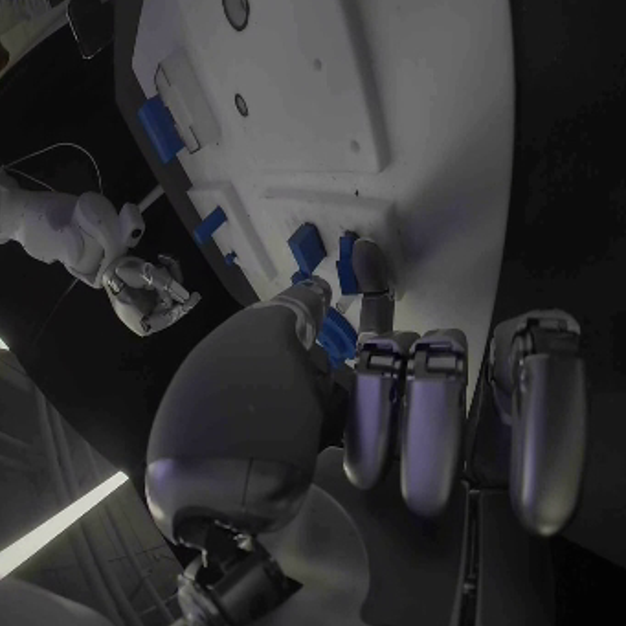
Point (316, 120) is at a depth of 100 mm.
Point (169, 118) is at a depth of 218 mm.
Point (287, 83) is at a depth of 97 mm.
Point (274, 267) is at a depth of 288 mm.
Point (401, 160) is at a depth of 93 mm.
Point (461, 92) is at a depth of 59 mm.
